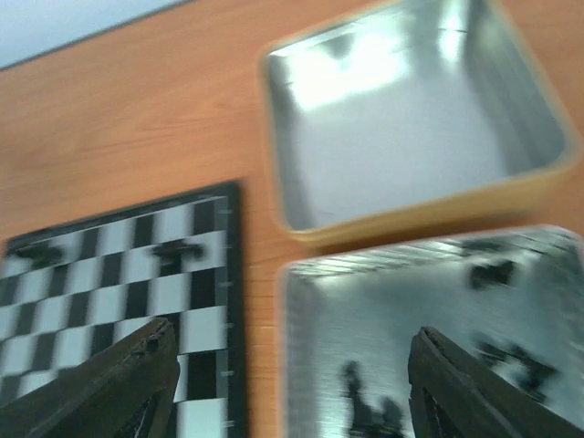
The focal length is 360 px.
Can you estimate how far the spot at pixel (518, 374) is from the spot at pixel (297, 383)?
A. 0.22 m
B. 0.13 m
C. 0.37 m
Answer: B
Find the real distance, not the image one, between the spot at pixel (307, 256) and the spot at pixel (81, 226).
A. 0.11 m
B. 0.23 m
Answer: B
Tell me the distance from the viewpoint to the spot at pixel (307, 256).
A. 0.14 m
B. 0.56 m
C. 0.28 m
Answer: C
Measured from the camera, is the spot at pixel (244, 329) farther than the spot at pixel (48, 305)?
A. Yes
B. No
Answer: B
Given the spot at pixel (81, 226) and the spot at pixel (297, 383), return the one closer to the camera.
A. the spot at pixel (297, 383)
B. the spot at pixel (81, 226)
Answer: A
